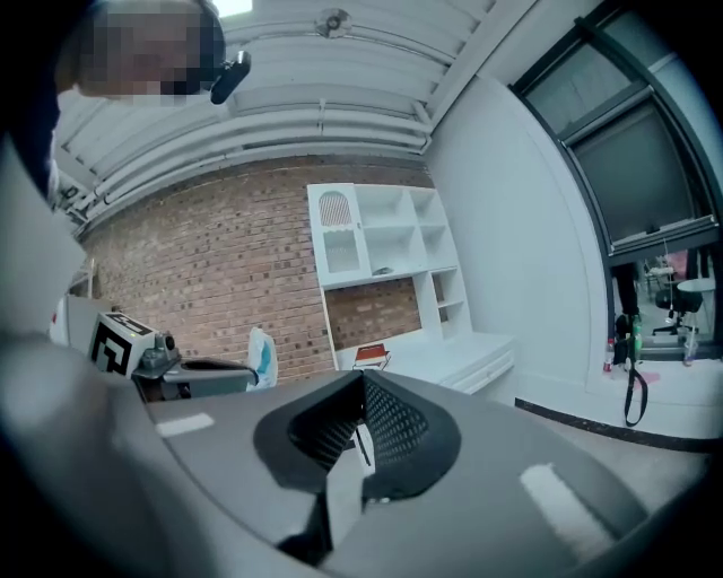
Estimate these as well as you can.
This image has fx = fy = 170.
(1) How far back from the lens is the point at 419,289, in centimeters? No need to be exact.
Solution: The depth is 121 centimeters.
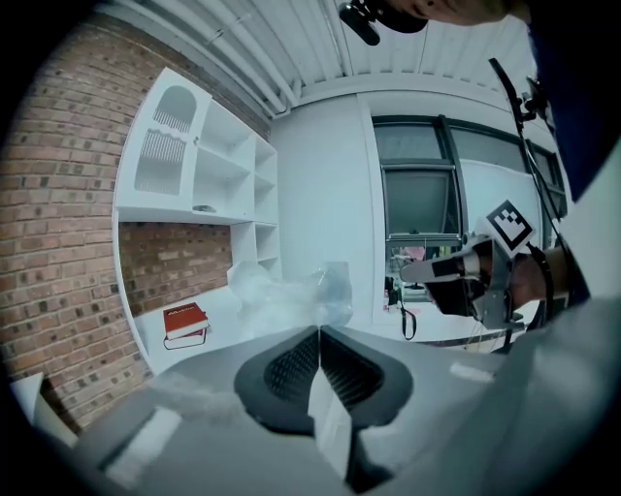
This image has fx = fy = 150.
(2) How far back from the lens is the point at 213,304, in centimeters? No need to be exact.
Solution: The depth is 71 centimeters.
